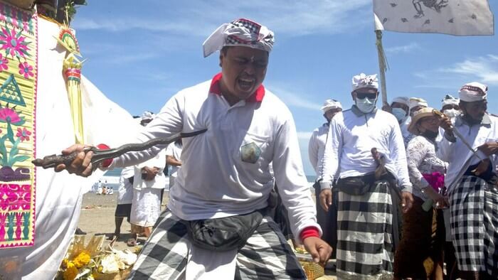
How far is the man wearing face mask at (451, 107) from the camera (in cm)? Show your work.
Edges: (452, 95), (452, 121)
Real size ~ 38.6 cm
Size in the image = 121 - 95 = 26 px
Focal length ~ 520 px
Distance = focal length * real size / size in the image = 520 * 38.6 / 26 = 772.0 cm
